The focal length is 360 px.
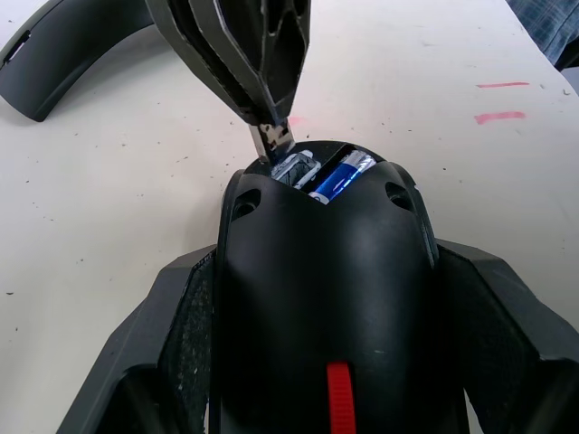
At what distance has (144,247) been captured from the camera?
4.63 inches

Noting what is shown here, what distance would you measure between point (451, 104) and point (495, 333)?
0.389 ft

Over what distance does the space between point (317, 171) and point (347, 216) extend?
2.0cm

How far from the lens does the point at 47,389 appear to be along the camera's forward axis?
0.310ft

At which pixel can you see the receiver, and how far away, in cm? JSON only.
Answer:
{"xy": [270, 136], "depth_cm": 10.4}

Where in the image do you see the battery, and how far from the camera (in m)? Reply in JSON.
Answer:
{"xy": [343, 175], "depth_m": 0.100}

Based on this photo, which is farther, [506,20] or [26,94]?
[506,20]

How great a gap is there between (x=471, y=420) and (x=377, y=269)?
38 millimetres

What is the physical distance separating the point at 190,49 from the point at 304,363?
0.223ft

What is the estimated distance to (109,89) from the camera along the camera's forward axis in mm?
163

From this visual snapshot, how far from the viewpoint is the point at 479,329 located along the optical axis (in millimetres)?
70

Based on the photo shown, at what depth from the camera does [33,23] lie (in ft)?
0.506

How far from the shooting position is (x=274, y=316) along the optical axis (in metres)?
0.078

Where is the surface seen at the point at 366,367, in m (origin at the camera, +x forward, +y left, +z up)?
(0.072, -0.016, -0.031)

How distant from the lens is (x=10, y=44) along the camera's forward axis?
157mm

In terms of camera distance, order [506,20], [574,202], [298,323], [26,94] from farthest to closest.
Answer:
[506,20]
[26,94]
[574,202]
[298,323]

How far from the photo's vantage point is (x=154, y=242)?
118mm

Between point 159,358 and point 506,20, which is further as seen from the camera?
point 506,20

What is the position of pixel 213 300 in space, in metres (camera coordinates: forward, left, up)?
(0.087, 0.019, -0.021)
